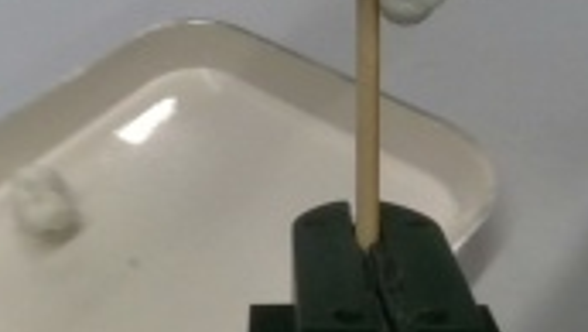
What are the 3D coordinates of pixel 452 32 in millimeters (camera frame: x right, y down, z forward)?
(64, -54, 308)

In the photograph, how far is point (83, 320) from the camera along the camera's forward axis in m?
0.212

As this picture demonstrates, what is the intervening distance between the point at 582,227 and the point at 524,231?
0.018 metres

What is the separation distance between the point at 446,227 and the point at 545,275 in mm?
33

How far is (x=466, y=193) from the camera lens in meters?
0.233

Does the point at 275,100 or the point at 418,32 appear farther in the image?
the point at 418,32

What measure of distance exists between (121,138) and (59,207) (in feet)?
0.151

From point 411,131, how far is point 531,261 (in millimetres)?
57

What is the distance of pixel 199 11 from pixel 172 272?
14.4 centimetres

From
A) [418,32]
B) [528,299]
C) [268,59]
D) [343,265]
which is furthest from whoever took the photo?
[418,32]

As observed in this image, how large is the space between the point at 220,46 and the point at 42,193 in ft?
0.309

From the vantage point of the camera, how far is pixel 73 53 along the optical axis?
0.312 metres

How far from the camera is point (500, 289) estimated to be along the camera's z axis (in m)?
0.215

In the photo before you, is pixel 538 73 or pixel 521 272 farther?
pixel 538 73

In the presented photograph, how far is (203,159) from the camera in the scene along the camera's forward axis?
0.845 ft

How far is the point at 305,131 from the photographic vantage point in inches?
10.44

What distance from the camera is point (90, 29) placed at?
1.061 ft

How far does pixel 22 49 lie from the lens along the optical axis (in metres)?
0.315

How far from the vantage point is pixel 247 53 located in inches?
11.11

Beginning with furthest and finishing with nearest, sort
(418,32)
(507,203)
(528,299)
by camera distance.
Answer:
(418,32) > (507,203) > (528,299)

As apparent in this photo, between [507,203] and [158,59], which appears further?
[158,59]

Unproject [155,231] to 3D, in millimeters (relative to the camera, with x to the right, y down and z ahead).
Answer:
(-44, 21, 235)

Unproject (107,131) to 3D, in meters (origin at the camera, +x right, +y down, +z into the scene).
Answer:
(-0.068, -0.012, 0.271)
